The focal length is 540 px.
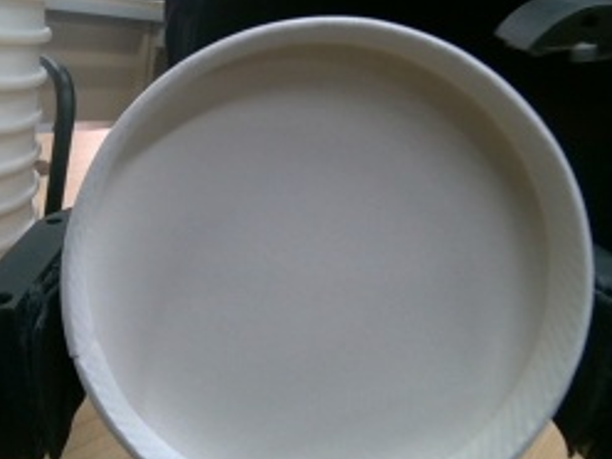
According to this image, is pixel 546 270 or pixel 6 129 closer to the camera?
pixel 546 270

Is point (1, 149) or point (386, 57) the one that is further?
point (1, 149)

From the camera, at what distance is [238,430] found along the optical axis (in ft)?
0.271

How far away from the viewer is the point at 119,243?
0.079m

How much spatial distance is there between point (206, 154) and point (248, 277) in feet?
0.067

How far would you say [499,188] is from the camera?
0.277 feet

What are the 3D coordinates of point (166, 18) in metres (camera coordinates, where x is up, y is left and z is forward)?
(0.644, 0.427, 1.593)

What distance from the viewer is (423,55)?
3.06 inches

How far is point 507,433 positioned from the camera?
0.266 feet

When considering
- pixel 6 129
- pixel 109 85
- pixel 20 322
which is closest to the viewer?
pixel 20 322

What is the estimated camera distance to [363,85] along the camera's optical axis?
0.267 ft

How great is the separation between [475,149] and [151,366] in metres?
0.059

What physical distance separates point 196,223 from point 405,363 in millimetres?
40

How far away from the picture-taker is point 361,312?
8.7cm

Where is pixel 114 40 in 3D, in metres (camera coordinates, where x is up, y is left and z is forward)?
(0.641, 0.648, 1.746)

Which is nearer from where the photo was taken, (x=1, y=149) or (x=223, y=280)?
(x=223, y=280)

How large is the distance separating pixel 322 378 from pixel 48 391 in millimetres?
42

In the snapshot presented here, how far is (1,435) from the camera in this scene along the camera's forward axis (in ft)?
0.236

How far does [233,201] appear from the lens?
0.083 metres

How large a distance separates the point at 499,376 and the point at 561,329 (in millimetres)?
11

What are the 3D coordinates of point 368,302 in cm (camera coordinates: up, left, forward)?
(-1.2, -1.0, 8.7)

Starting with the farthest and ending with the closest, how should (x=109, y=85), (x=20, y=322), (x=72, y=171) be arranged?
1. (x=109, y=85)
2. (x=72, y=171)
3. (x=20, y=322)
